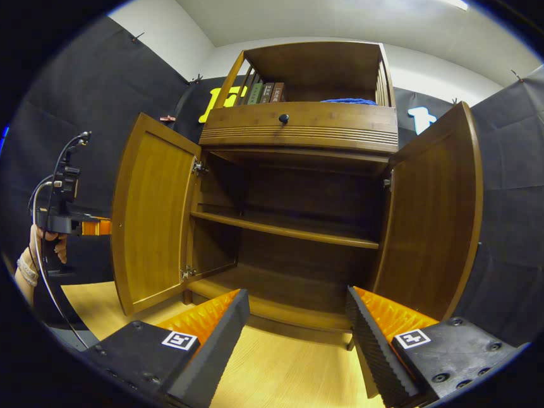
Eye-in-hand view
How far is pixel [253, 280] from me, looking through this camera?
Roughly 76.4 cm from the viewpoint.
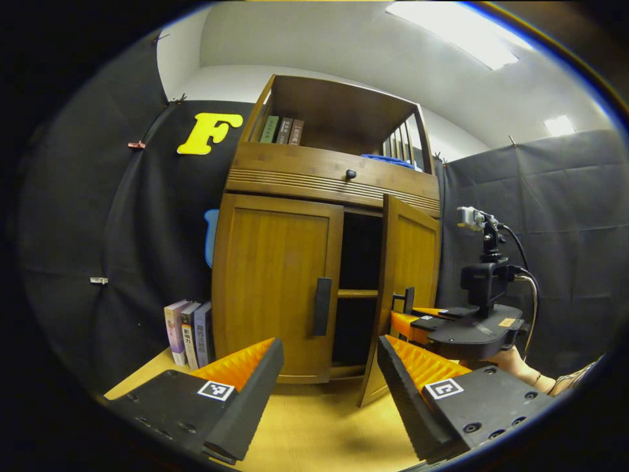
How far is pixel [254, 147] from me, looking through this camera?
Roughly 48.0 cm from the viewpoint.
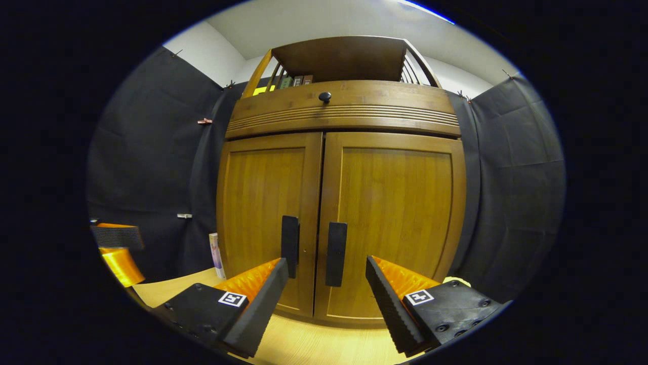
How far is pixel [420, 210] from me, looking through this camera?
Roughly 24.5 cm from the viewpoint.
